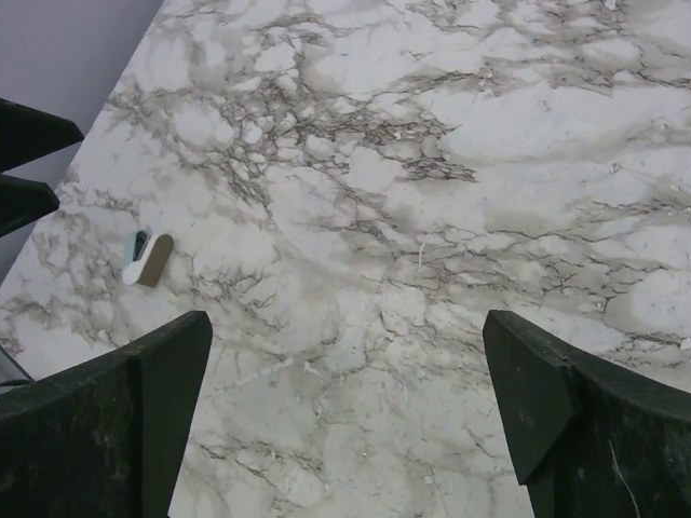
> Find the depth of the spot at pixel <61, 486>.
7.8 cm
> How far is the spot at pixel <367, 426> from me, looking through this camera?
36.1 cm
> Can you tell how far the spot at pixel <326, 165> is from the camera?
45.7 cm
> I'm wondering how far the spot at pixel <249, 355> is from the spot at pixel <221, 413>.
5.7 cm
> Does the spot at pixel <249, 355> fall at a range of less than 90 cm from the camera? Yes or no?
Yes
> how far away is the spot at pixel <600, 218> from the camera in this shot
32.9 cm
